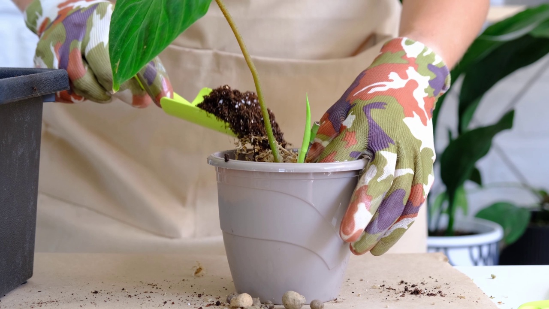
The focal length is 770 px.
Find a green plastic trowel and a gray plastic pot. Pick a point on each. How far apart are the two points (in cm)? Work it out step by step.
Green plastic trowel: pixel (195, 112), depth ≈ 74.7 cm
Gray plastic pot: pixel (284, 225), depth ≈ 64.1 cm
Difference across the image ≈ 13.2 cm
Depth difference = 74.7 - 64.1 = 10.6 cm
Total distance = sqrt(difference across the image^2 + depth difference^2) = sqrt(13.2^2 + 10.6^2) = 16.9 cm
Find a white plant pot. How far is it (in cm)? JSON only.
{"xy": [470, 243], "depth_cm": 125.8}
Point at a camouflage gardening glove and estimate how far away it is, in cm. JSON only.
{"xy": [388, 140], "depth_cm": 65.6}
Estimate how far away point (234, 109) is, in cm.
72.5
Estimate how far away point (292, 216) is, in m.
0.64
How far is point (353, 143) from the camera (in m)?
0.66
